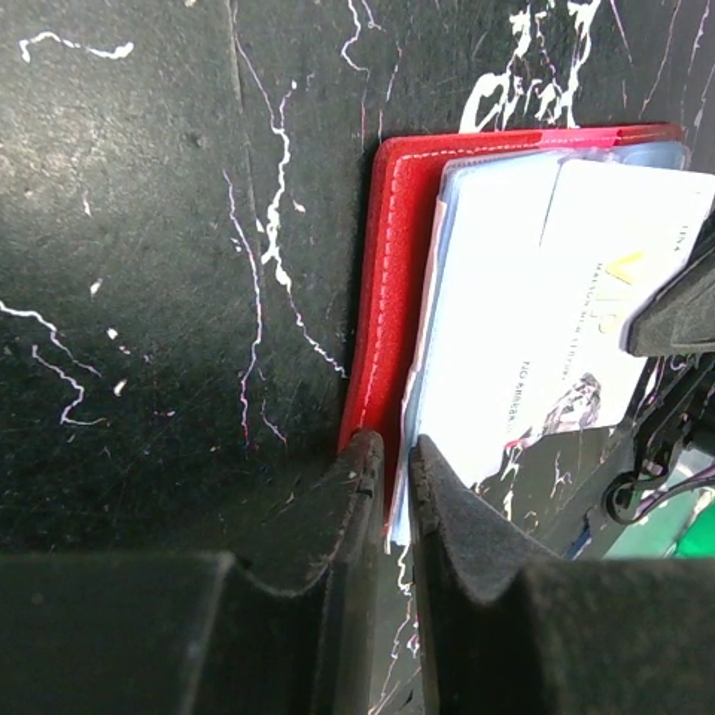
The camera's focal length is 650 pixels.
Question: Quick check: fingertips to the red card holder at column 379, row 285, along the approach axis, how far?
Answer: 0.012 metres

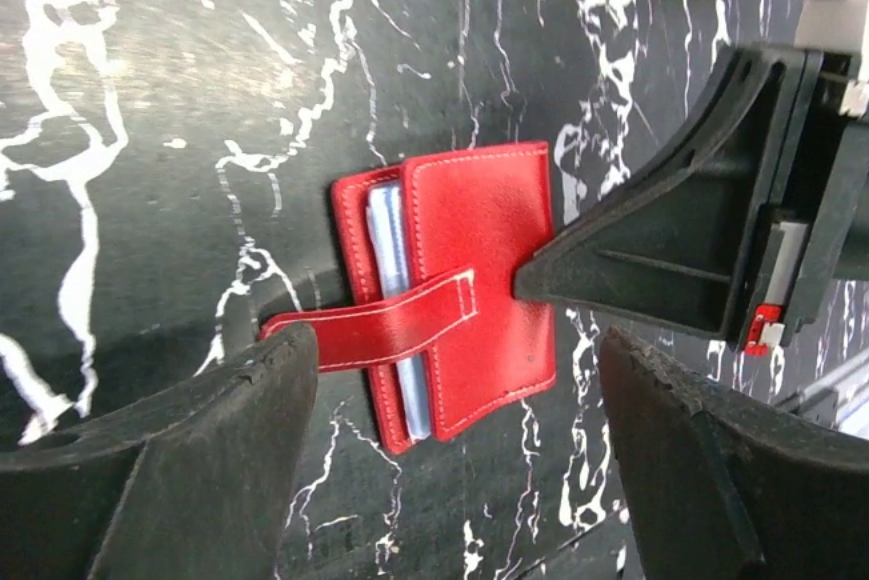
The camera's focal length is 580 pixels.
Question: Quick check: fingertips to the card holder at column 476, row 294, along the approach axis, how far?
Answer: 0.048 metres

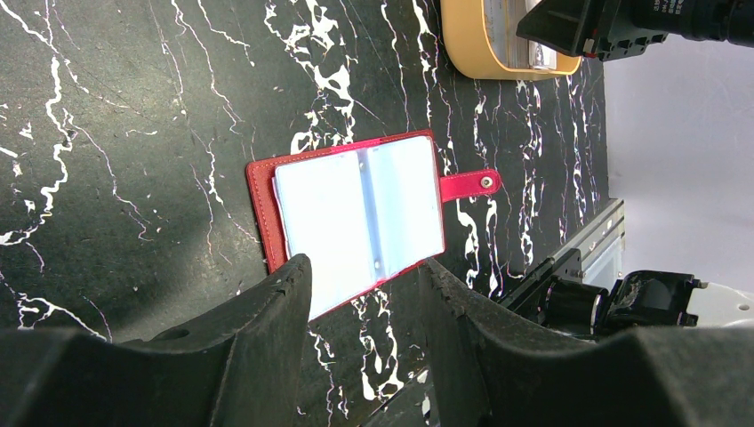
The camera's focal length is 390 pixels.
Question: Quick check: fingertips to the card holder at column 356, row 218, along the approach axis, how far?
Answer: 0.083 metres

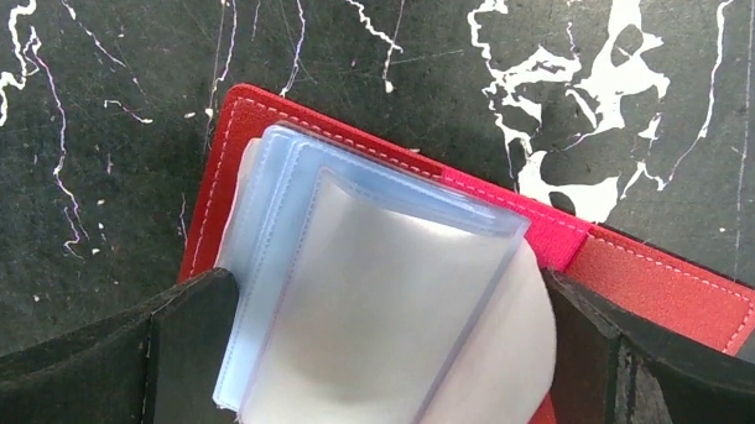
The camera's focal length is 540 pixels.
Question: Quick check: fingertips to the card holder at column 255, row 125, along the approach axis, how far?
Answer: 0.027 metres

